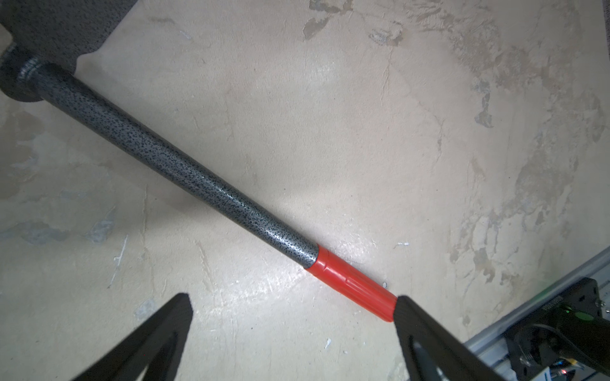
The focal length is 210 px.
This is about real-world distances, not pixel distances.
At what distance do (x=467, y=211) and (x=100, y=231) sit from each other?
371 mm

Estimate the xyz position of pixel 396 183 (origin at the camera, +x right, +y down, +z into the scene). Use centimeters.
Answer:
(11.0, -0.2, 23.2)

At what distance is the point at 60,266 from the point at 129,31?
0.173 m

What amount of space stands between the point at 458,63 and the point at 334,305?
0.982 ft

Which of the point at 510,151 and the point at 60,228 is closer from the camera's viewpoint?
the point at 60,228

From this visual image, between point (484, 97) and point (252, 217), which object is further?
point (484, 97)

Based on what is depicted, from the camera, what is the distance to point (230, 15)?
0.185 m

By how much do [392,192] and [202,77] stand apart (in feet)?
0.692

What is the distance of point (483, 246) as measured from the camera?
10.54 inches

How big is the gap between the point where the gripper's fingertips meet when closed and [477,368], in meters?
0.062

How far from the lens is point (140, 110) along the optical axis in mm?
167

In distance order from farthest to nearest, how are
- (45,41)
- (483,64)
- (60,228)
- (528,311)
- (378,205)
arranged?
1. (528,311)
2. (483,64)
3. (378,205)
4. (60,228)
5. (45,41)

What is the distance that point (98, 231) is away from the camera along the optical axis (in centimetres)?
16.0

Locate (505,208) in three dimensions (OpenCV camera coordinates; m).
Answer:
(0.276, 0.029, 0.279)

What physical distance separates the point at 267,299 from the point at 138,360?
5.65 inches

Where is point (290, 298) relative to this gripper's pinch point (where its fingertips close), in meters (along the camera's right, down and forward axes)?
(-0.005, 0.049, 0.105)

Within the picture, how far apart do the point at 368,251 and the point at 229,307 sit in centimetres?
14.3

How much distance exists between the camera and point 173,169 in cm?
15.1

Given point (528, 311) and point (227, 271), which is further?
point (528, 311)

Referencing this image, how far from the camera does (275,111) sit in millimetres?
196

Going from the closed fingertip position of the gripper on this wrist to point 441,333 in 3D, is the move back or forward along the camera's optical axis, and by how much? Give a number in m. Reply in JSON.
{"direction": "back", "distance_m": 0.023}

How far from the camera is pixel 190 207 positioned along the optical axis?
0.177m

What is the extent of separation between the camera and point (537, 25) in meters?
0.296

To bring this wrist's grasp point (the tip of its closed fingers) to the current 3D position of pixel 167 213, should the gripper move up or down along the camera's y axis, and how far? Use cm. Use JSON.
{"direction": "up", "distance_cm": 2.9}

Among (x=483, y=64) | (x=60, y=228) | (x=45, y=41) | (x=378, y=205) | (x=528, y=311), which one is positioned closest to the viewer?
(x=45, y=41)

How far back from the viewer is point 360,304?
0.661ft

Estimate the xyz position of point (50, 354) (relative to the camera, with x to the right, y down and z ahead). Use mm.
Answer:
(-175, 114, 152)
